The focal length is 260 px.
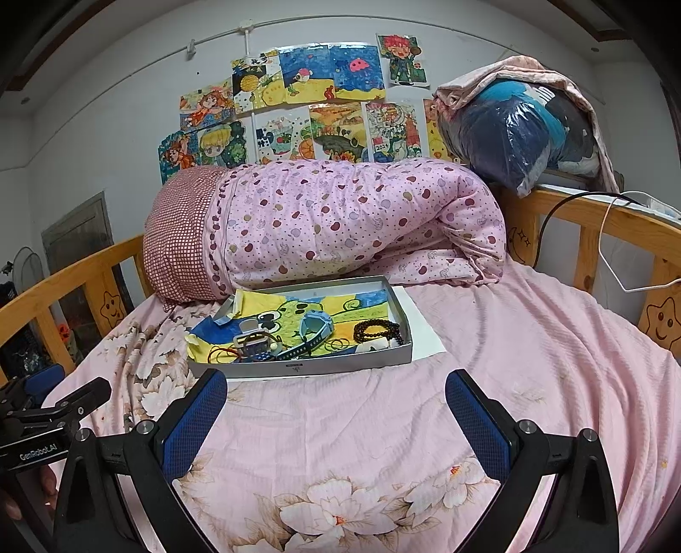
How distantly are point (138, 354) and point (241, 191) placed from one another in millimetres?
452

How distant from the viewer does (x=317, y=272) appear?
0.545m

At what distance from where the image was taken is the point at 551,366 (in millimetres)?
246

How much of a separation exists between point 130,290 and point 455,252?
69.58 inches

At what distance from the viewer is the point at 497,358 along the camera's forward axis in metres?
0.297

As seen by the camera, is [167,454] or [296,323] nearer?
[167,454]

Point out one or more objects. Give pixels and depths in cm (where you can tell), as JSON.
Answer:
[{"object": "rolled quilt", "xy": [341, 221], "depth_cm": 50.3}, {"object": "blue watch", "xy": [316, 330], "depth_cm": 43.7}, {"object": "grey tray", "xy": [307, 368], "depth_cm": 34.9}, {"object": "dark bead bracelet", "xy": [377, 331]}]

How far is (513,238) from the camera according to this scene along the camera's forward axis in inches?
21.94

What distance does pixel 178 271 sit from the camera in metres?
0.557

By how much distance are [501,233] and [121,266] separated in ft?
6.117

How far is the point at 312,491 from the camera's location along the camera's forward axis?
0.194m

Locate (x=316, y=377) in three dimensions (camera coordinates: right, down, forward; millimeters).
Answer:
(-26, 111, 348)

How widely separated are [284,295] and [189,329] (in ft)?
0.765

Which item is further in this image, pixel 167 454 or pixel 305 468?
pixel 305 468

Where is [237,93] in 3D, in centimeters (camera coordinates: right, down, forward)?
(-47.6, -98.5, 91.9)

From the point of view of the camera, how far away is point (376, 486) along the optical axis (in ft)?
0.627

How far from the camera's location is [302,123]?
1.034m

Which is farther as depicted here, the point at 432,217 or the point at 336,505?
the point at 432,217
